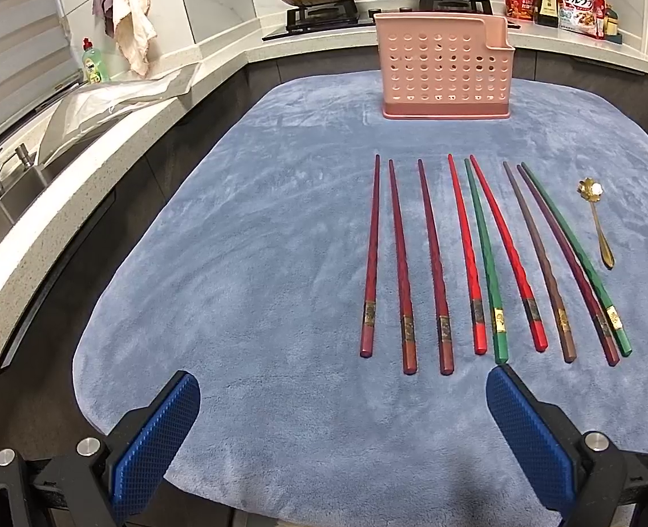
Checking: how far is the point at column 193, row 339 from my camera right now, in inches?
I'd say 9.7 inches.
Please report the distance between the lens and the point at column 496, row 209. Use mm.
The point at column 496, row 209 sits about 285 millimeters away.
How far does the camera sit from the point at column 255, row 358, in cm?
Estimated at 22.6 centimeters.
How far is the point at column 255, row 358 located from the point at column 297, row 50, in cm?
I get 84.9 centimeters.
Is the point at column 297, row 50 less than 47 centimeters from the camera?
no
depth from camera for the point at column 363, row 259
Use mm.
Looks like 271 millimeters.
